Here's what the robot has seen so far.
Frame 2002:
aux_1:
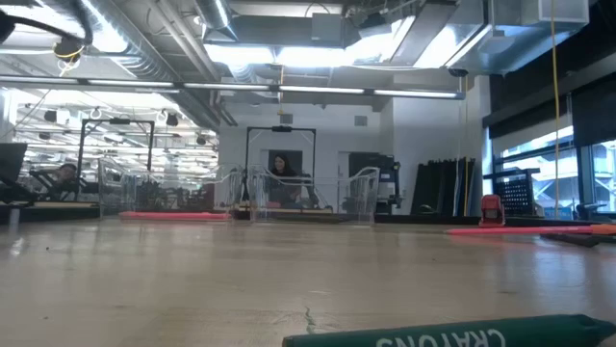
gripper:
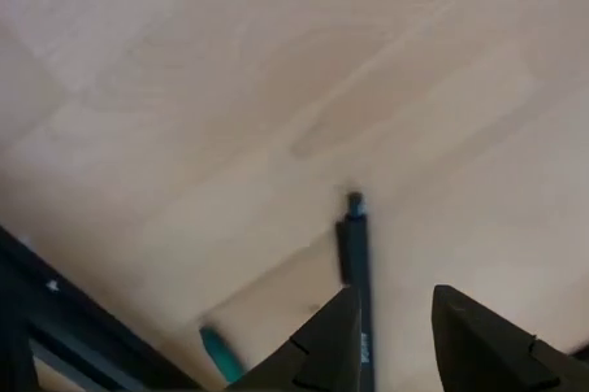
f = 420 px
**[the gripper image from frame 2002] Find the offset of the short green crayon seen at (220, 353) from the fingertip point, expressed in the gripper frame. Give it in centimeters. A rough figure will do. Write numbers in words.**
Seven centimetres to the left, then six centimetres down, then seven centimetres forward.

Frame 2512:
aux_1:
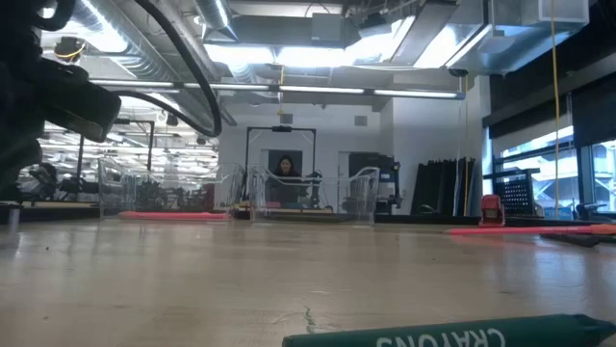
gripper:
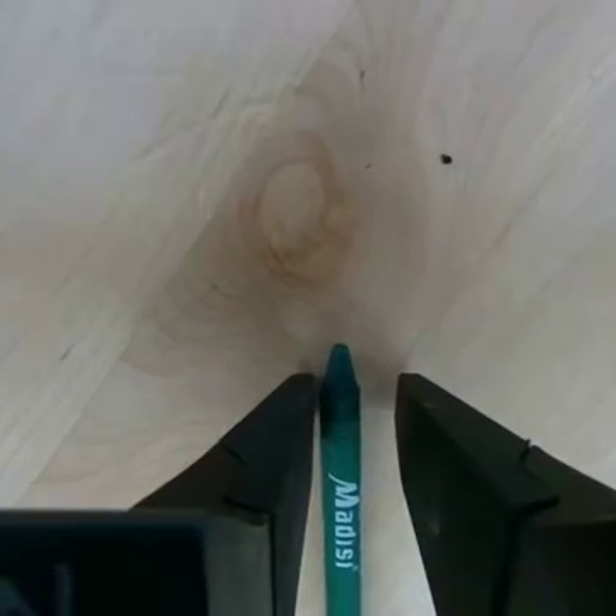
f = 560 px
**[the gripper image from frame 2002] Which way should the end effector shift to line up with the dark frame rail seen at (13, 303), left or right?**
Left.

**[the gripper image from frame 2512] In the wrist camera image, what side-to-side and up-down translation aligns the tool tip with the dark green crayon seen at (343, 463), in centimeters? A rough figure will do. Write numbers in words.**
Zero centimetres to the left, then one centimetre down.

